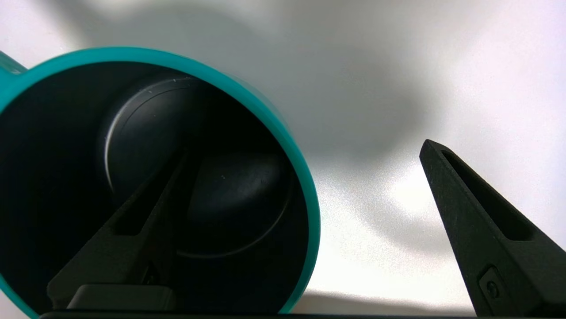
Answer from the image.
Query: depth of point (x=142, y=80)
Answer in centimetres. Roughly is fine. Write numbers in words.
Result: thirteen centimetres
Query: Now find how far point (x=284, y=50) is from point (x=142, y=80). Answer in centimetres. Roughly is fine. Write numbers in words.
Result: seven centimetres
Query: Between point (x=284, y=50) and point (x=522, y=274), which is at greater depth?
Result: point (x=284, y=50)
